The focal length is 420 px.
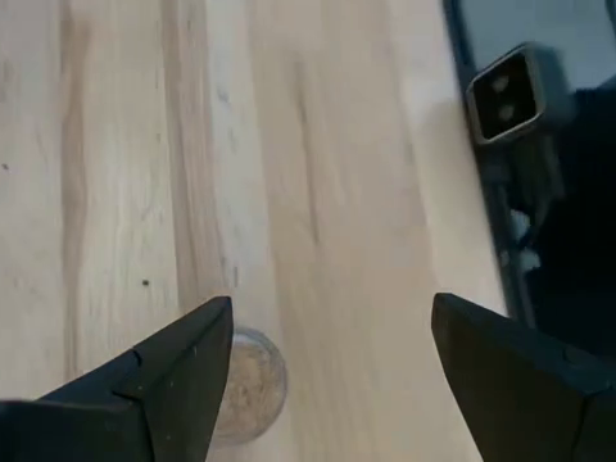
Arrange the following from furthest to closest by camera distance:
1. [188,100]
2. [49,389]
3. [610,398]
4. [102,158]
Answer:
[188,100]
[102,158]
[49,389]
[610,398]

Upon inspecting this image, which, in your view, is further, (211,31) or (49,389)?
(211,31)

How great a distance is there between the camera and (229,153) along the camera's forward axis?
21.0cm

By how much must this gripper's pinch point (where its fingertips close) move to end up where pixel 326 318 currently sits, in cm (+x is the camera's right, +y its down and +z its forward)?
(0.3, 2.4, 9.8)

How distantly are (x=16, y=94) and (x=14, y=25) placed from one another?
3.6 cm

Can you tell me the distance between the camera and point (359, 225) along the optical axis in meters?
0.23

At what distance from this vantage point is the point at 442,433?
21.5 cm

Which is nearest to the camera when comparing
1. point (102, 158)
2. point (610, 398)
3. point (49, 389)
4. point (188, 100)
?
point (610, 398)

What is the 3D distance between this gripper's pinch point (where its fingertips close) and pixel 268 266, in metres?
0.10

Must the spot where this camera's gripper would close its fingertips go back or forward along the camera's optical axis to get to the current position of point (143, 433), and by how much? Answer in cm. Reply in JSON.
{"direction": "back", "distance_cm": 5.3}

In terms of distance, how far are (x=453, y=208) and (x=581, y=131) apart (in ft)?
0.45

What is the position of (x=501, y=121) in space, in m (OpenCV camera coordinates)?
(0.111, -0.063, 0.242)

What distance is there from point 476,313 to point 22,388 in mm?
170

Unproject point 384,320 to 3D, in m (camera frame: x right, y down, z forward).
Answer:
(0.040, 0.047, 0.218)

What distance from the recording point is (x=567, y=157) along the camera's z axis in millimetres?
294

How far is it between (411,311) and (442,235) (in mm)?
49

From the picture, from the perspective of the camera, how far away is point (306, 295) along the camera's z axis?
8.15 inches

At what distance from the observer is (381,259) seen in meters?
0.23

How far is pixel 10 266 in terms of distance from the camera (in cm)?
16.6

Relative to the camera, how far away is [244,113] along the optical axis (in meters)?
0.22

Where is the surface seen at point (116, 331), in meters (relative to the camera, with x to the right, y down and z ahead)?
(-0.082, 0.043, 0.174)

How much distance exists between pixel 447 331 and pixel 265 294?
0.375 ft

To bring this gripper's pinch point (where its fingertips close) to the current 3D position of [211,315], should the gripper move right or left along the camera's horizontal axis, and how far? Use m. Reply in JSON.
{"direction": "left", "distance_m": 0.027}

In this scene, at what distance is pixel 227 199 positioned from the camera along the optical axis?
204mm

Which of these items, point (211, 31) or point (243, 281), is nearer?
point (243, 281)

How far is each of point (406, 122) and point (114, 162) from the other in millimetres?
165

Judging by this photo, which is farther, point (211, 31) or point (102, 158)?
point (211, 31)
